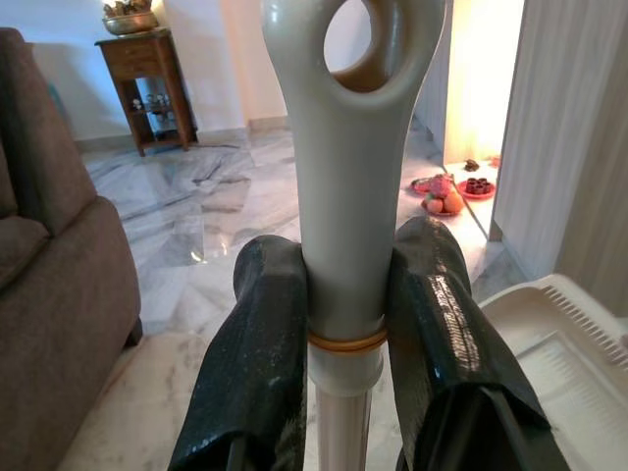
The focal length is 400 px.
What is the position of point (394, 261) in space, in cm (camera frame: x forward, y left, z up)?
(9.0, -1.7, -0.6)

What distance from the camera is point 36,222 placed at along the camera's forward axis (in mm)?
801

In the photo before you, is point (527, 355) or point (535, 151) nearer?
point (527, 355)

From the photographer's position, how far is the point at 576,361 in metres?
0.463

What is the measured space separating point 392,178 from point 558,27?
106.1 centimetres

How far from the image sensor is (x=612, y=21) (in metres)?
0.724

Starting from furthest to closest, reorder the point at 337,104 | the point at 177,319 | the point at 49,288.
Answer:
the point at 177,319
the point at 49,288
the point at 337,104

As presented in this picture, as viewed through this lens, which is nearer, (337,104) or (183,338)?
(337,104)

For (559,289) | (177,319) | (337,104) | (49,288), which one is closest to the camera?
(337,104)

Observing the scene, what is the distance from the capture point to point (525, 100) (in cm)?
107.1

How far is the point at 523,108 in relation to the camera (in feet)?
3.569

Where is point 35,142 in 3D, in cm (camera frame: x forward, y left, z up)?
(81.4, 57.6, 18.7)

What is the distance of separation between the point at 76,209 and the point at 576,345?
3.140 feet

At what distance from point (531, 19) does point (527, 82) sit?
151mm

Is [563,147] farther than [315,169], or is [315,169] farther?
[563,147]

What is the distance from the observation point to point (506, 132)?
3.953ft

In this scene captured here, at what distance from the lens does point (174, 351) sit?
113.2 centimetres

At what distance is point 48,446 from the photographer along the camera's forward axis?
79.0 centimetres

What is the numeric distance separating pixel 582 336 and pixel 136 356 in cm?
108.1

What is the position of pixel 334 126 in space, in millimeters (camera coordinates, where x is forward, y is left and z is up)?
(66, -3, 18)

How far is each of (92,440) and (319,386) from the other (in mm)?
1055

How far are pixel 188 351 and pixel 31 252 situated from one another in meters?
0.491

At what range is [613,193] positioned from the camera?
0.858 m
